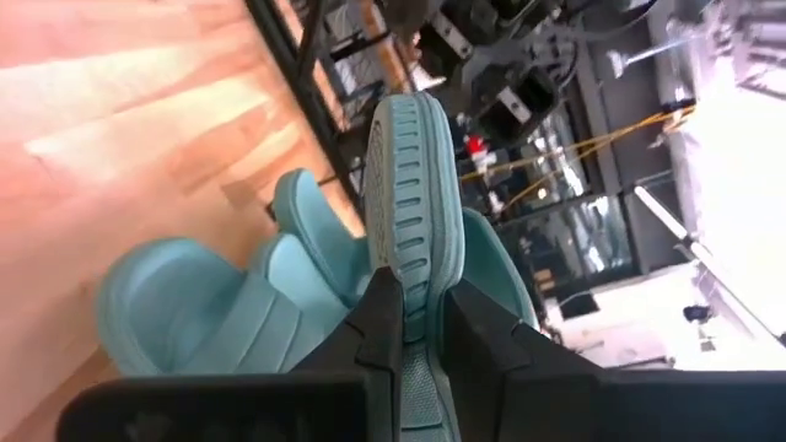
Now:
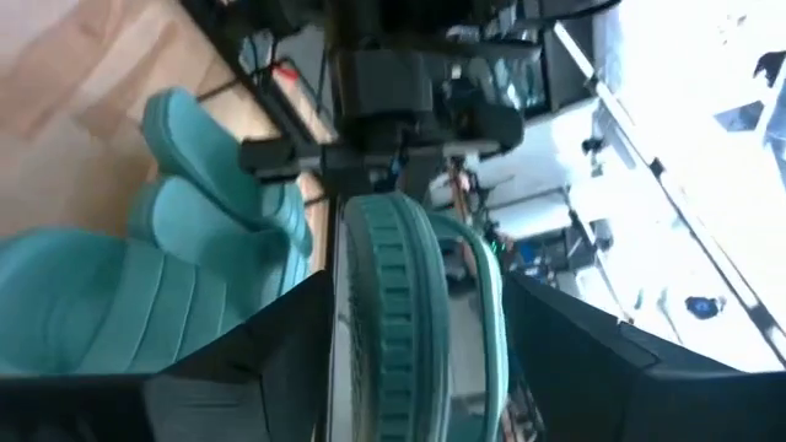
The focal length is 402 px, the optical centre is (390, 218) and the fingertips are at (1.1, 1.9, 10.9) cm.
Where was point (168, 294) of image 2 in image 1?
[275, 322]
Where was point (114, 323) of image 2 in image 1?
[225, 332]
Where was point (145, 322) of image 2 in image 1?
[250, 341]
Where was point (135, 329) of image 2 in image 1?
[243, 343]
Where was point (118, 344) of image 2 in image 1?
[224, 353]
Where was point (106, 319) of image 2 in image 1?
[217, 331]
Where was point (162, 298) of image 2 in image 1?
[269, 324]
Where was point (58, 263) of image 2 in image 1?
[191, 274]
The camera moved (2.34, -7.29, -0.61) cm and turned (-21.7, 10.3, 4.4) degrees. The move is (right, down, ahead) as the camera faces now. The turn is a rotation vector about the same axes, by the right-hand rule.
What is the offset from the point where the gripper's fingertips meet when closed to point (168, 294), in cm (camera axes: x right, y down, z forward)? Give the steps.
Match in image 1: (275, 322)
Lens distortion: small
Without the rotation = (275, 322) rotated by (21.7, -10.3, -4.4) degrees = (199, 180)
Shift in y = 180 - 294 = -114 px
Pixels from centre = 180 - 218 = -38 px
Depth = (focal length * move down - pixels from centre * move ahead) / shift = (402 * (-7.29) - (-38) * (-0.61)) / (-114) = (-2930.58 - 23.18) / (-114) = -2953.76 / (-114) = 25.9 cm
Right of the camera = (x - centre x) * depth / focal length = (168 - 390) * 25.9 / 402 = -14.3 cm
Down from the camera = (y - centre y) * depth / focal length = (294 - 218) * 25.9 / 402 = 4.9 cm
Offset = (right, down, depth) - fingertips = (-14.3, 4.9, 25.9) - (1.1, 1.9, 10.9) = (-15.4, 3.0, 15.0) cm
Is that point where the fingertips would close? no
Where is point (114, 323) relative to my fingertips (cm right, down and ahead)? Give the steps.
Match in image 1: (225, 332)
Lens distortion: small
Without the rotation = (225, 332) rotated by (21.7, -10.3, -4.4) degrees = (146, 195)
Shift in y = 195 - 323 = -128 px
Pixels from centre = 195 - 218 = -23 px
Depth = (focal length * move down - pixels from centre * move ahead) / shift = (402 * (-7.29) - (-23) * (-0.61)) / (-128) = (-2930.58 - 14.03) / (-128) = -2944.61 / (-128) = 23.0 cm
Right of the camera ~ -16.0 cm
Down from the camera ~ 6.1 cm
Offset = (right, down, depth) - fingertips = (-16.0, 6.1, 23.0) - (1.1, 1.9, 10.9) = (-17.1, 4.2, 12.1) cm
Is that point where the fingertips would close? no
